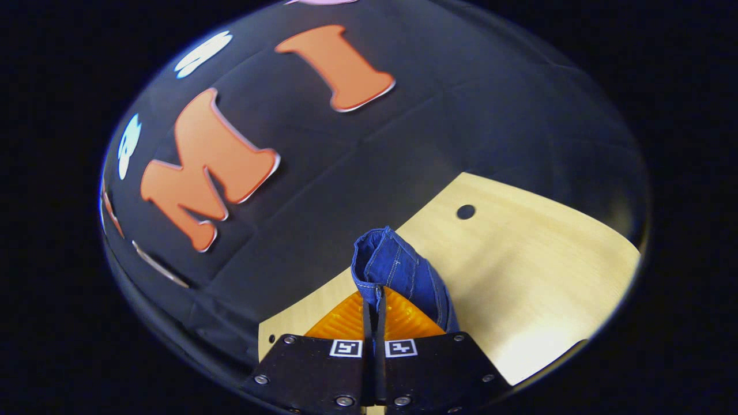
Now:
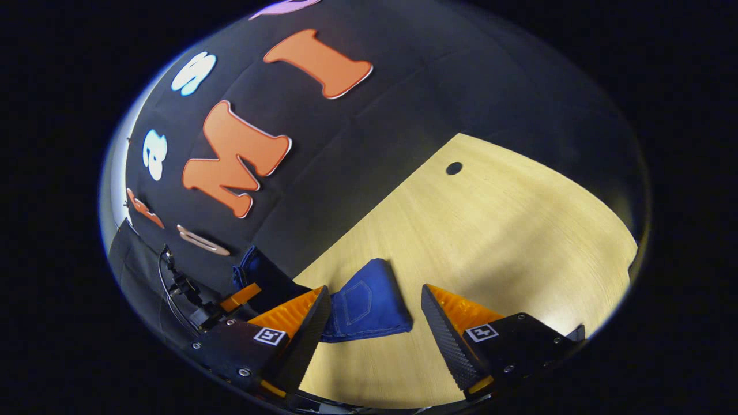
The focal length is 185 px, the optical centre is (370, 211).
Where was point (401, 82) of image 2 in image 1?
[418, 107]
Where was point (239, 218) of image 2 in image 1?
[199, 252]
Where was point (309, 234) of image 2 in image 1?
[284, 280]
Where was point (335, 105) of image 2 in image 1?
[343, 120]
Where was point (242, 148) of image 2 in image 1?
[213, 159]
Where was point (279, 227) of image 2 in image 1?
[248, 268]
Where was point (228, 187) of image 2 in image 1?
[188, 209]
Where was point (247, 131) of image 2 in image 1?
[225, 136]
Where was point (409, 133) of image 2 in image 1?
[417, 168]
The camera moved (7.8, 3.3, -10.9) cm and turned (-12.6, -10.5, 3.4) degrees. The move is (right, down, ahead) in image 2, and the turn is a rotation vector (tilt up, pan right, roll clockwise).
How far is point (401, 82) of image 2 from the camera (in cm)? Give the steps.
In image 1: (418, 107)
Lens distortion: too large to triangulate
Depth by eye ≈ 39.9 cm
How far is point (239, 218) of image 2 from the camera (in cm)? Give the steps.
In image 1: (199, 252)
Lens distortion: too large to triangulate
Depth by eye ≈ 53.8 cm
